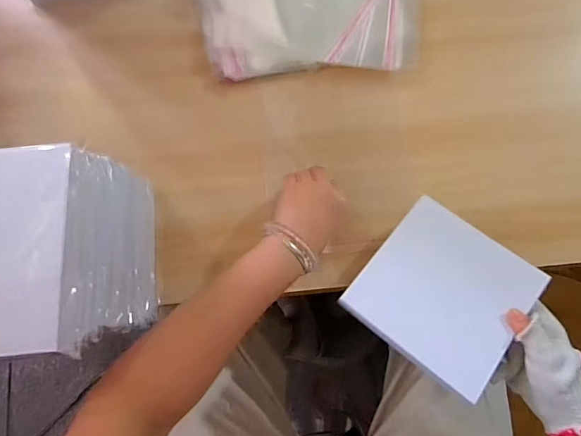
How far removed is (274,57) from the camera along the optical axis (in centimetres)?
55.3

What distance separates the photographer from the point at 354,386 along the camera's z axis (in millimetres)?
1178

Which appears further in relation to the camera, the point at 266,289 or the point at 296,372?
the point at 296,372

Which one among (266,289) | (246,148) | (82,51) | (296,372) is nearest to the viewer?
(266,289)

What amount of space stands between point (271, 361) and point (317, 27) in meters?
0.474

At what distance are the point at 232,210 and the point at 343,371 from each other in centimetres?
82.3

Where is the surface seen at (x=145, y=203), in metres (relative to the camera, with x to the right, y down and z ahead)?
(-0.154, -0.016, 0.470)

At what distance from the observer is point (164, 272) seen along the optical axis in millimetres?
499

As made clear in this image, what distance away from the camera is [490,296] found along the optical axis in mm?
419

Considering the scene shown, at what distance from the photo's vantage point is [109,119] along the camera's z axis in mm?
543

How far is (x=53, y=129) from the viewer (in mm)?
534

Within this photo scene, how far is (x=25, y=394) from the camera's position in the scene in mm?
1259

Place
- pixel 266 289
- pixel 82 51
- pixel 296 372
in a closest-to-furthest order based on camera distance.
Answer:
1. pixel 266 289
2. pixel 82 51
3. pixel 296 372

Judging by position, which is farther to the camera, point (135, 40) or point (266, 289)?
point (135, 40)

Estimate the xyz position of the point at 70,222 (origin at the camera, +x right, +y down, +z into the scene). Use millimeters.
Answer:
(-162, 3, 330)

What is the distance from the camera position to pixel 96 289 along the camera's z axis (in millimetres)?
355

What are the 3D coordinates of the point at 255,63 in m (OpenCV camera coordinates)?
(-0.044, -0.197, 0.549)

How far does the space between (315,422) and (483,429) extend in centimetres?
78.0

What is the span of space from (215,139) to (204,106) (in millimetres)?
49

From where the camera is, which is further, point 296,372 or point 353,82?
point 296,372

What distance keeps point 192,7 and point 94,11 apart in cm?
13.5

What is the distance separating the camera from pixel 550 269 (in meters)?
0.956

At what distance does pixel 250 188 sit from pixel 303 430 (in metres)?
0.928
